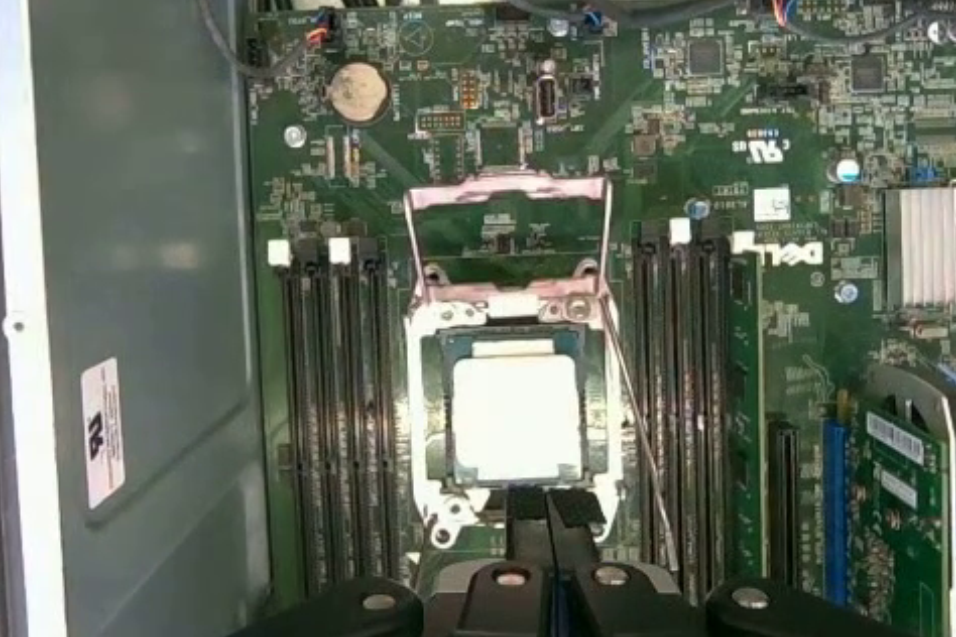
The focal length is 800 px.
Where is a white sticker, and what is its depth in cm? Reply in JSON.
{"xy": [103, 432], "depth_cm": 18.0}
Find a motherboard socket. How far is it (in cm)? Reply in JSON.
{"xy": [434, 418], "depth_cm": 28.9}
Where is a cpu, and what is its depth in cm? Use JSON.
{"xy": [519, 418], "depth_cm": 28.3}
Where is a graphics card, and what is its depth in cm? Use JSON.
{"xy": [914, 478], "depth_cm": 23.5}
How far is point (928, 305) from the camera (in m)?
0.29
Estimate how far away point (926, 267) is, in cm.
28.2
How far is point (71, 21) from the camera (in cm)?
16.9
